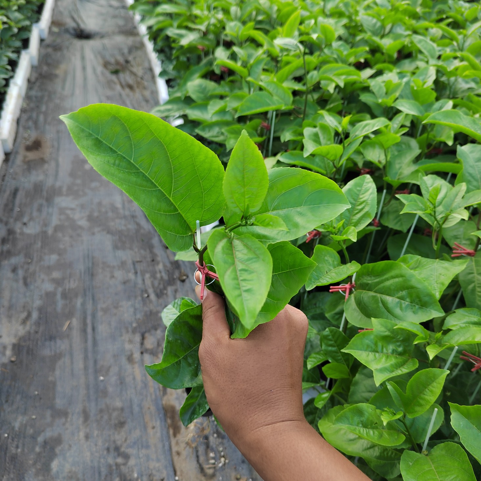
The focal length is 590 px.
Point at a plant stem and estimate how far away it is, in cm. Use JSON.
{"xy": [306, 85], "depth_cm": 81.3}
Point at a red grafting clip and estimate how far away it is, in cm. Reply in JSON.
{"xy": [203, 275], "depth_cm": 47.4}
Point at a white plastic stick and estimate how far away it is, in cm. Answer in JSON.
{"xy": [430, 429], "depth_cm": 49.5}
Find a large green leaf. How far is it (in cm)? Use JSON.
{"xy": [152, 167], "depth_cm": 42.8}
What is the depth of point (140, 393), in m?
0.900
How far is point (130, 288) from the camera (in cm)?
107.8
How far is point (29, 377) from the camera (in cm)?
91.0
